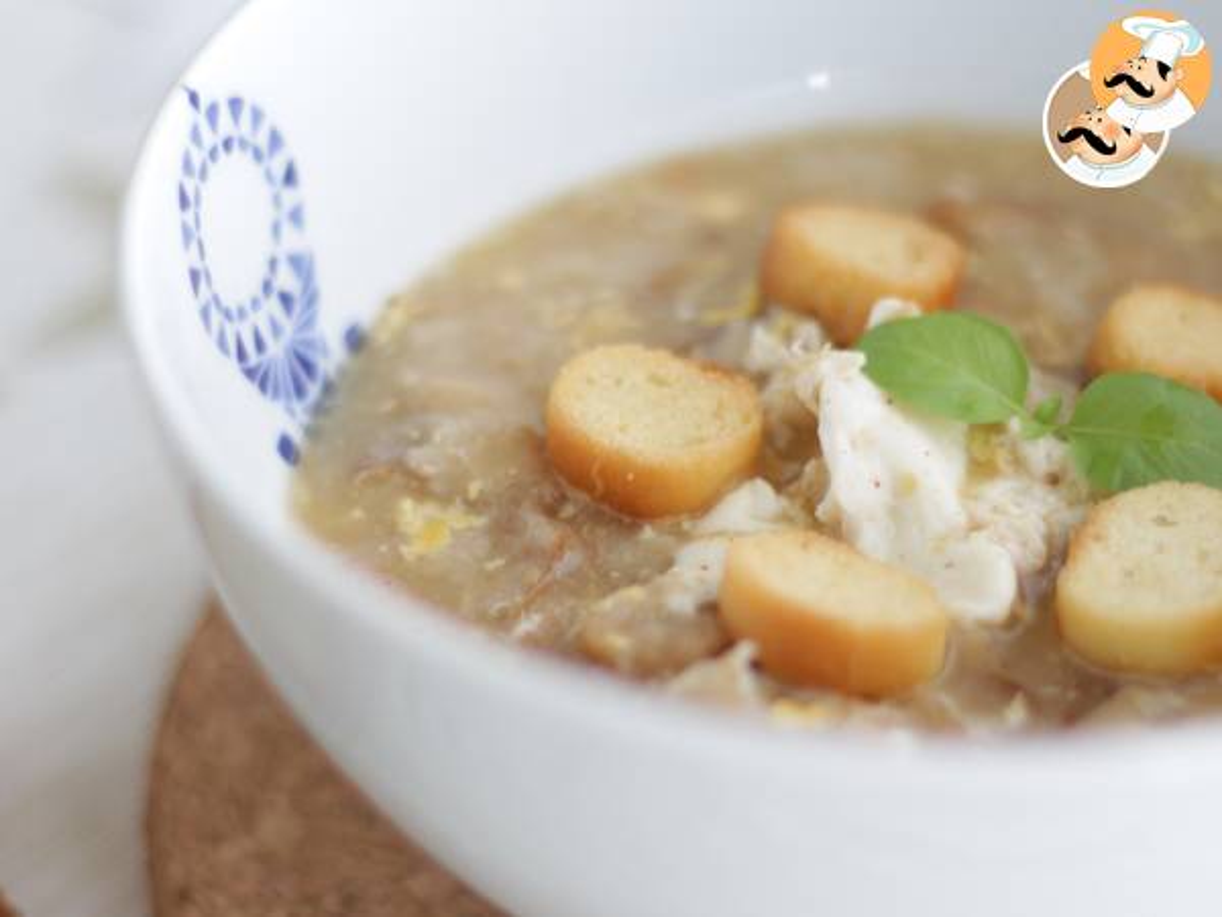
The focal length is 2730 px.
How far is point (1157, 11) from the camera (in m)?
0.447
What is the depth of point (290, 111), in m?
0.405
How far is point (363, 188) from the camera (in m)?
0.426
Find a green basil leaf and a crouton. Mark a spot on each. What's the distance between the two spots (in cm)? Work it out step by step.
Green basil leaf: pixel (950, 365), depth ≈ 36.5 cm
Crouton: pixel (831, 614), depth ≈ 32.5 cm
Gap across the image ≈ 3.6 cm
Depth gap = 36.5 - 32.5 = 4.0 cm
Distance = √(gap across the image² + depth gap²) = √(3.6² + 4.0²) = 5.4 cm
